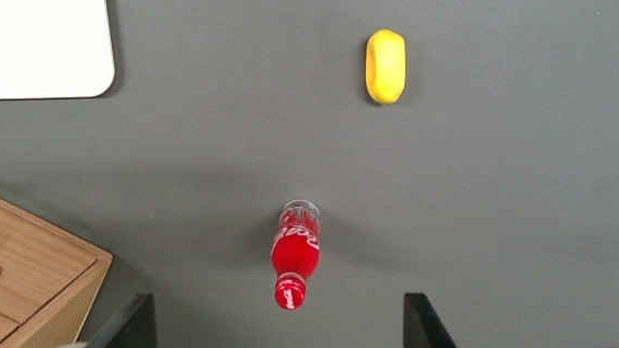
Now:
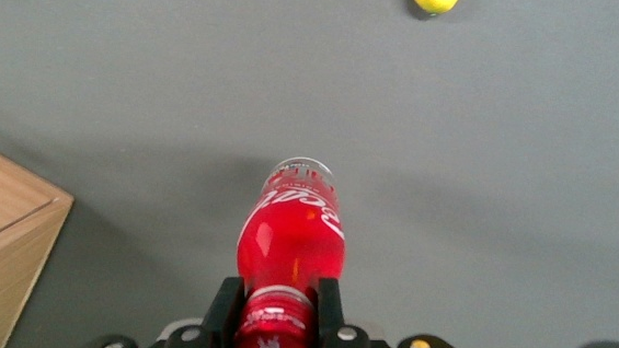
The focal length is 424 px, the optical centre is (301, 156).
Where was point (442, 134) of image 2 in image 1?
[400, 189]
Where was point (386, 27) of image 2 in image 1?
[350, 113]
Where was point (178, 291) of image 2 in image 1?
[198, 326]
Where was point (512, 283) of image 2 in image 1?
[467, 303]
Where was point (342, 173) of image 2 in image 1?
[325, 224]
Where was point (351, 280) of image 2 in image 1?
[338, 308]
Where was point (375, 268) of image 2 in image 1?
[357, 297]
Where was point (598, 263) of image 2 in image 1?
[534, 282]
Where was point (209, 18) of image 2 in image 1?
[215, 113]
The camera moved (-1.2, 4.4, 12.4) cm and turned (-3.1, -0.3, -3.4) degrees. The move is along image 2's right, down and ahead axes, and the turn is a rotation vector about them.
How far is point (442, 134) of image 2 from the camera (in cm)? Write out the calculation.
Match in image 1: (400, 189)
Lens distortion: small
With the camera's turn undone = (400, 189) rotated by (3.1, 0.3, 3.4) degrees = (401, 172)
Parallax in x = 401 − 442 = -41 px
Pixels from centre = 401 − 301 = 100 px
Depth = (focal length × move right − pixels from centre × move ahead) ÷ parallax = (424 × (-1.2) − 100 × 12.4) ÷ (-41) = (-508.8 − 1240) ÷ (-41) = -1748.8 ÷ (-41) = 42.7 cm
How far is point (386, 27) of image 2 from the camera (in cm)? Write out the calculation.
Match in image 1: (350, 113)
Lens distortion: small
With the camera's turn undone = (350, 113) rotated by (3.1, 0.3, 3.4) degrees = (356, 93)
Parallax in y = 93 − 27 = 66 px
Pixels from centre = 93 − 156 = -63 px
Depth = (focal length × move down − pixels from centre × move ahead) ÷ parallax = (424 × 4.4 − (-63) × 12.4) ÷ 66 = (1865.6 − (-781.2)) ÷ 66 = 2646.8 ÷ 66 = 40.1 cm
